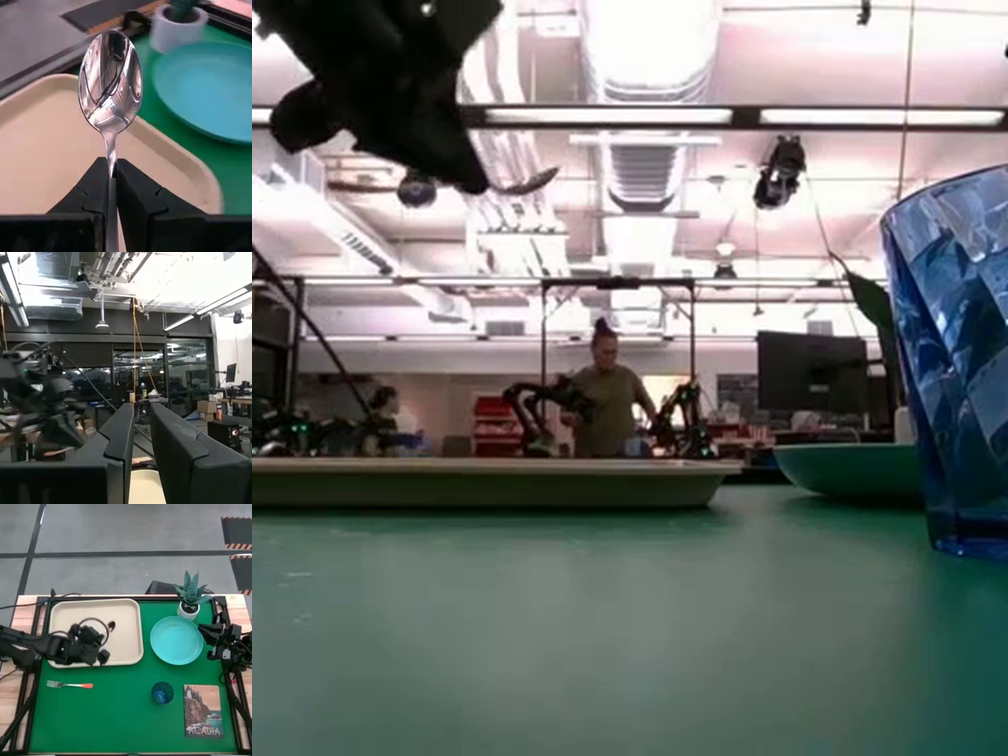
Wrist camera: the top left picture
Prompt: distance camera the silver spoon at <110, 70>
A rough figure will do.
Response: 12 cm.

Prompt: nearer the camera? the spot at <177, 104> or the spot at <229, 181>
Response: The spot at <229, 181>.

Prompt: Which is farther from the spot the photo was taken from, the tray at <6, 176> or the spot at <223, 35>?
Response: The spot at <223, 35>.

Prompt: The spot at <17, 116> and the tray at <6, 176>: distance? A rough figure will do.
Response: 12 cm.

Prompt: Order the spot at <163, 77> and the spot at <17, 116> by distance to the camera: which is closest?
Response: The spot at <17, 116>.

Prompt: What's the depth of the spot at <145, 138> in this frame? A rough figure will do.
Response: 36 cm.

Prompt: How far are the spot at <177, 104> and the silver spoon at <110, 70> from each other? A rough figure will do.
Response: 33 cm.

